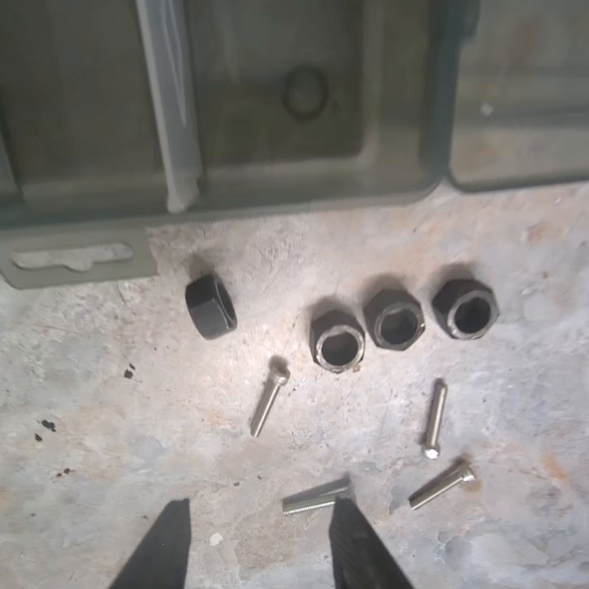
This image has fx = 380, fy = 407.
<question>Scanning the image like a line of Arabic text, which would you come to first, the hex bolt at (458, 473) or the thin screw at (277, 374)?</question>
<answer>the hex bolt</answer>
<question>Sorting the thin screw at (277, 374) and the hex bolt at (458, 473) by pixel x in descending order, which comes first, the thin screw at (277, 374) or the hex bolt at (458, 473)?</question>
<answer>the hex bolt</answer>
